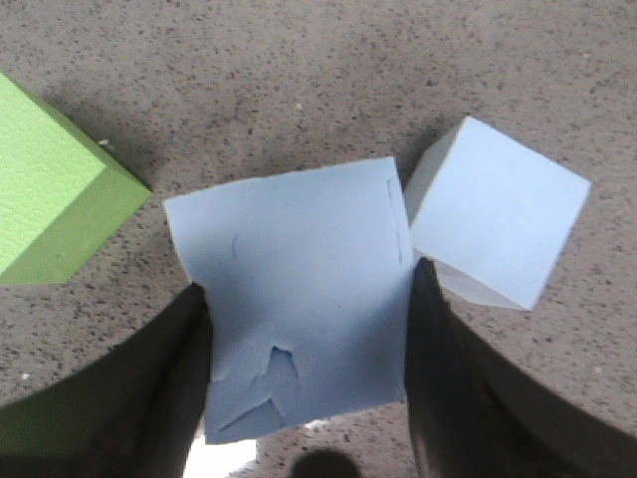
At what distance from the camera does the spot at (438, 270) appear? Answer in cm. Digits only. 21.1
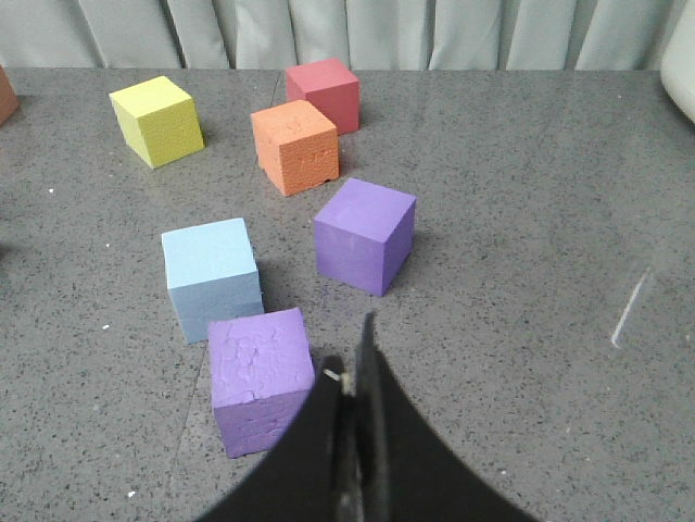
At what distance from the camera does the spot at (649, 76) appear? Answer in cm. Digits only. 68.1
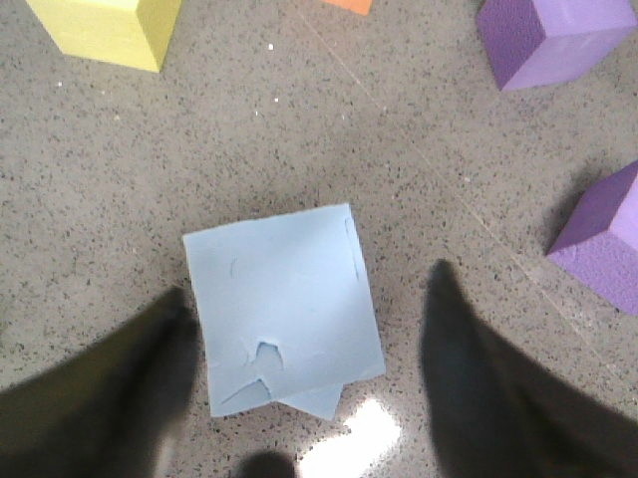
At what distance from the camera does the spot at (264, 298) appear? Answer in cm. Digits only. 16.3
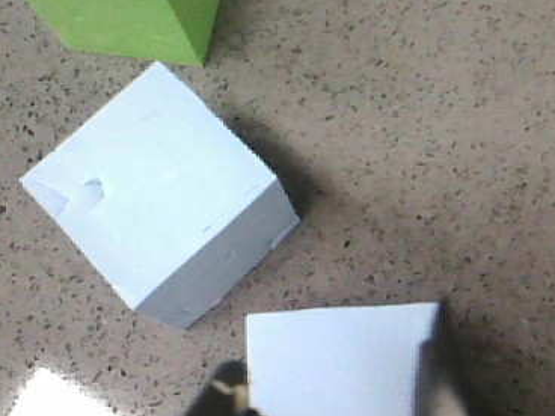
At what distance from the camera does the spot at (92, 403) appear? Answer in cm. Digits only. 28.1
